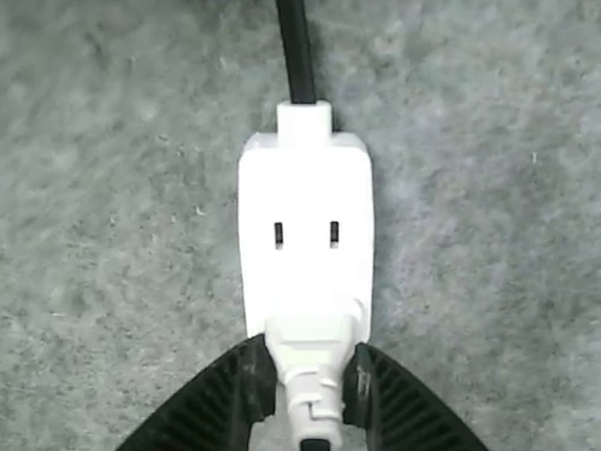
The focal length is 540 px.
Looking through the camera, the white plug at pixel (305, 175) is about 11.5 cm away.
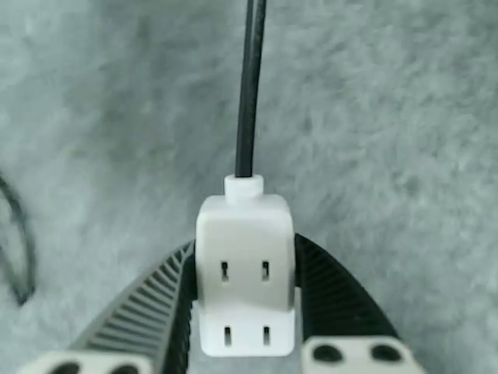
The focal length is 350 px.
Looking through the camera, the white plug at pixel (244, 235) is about 10.7 cm away.
